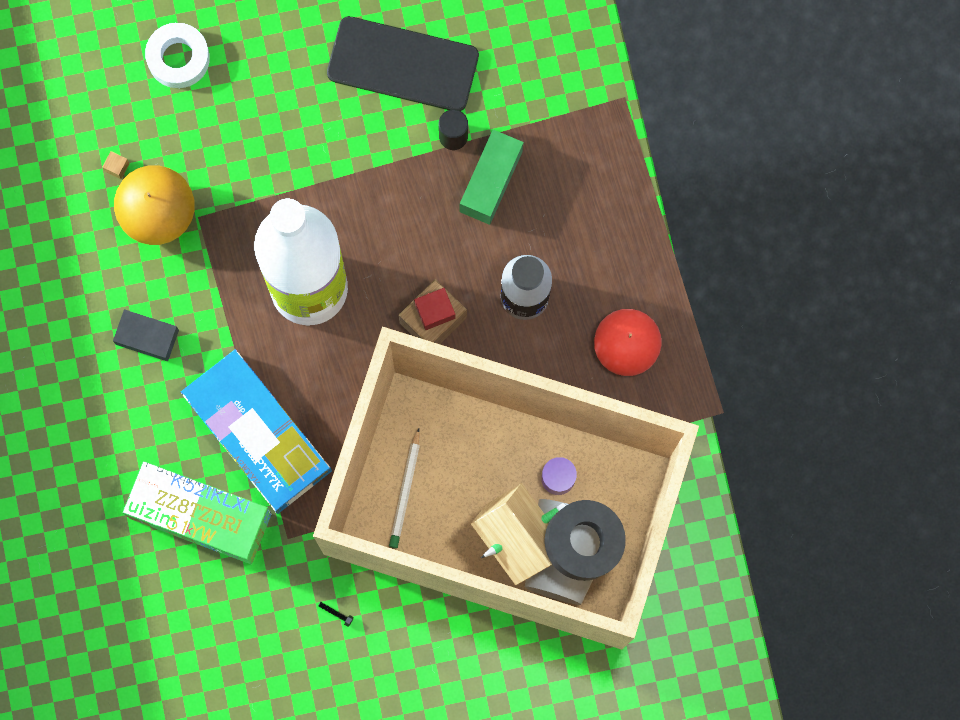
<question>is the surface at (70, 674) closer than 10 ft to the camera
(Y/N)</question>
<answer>Y</answer>
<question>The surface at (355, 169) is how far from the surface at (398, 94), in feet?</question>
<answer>Approximately 0.3 ft</answer>
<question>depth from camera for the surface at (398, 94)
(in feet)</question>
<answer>Approximately 8.0 ft</answer>
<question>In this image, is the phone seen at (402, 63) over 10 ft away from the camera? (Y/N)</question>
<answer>N</answer>
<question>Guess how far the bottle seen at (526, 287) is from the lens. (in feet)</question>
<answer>Approximately 7.5 ft</answer>
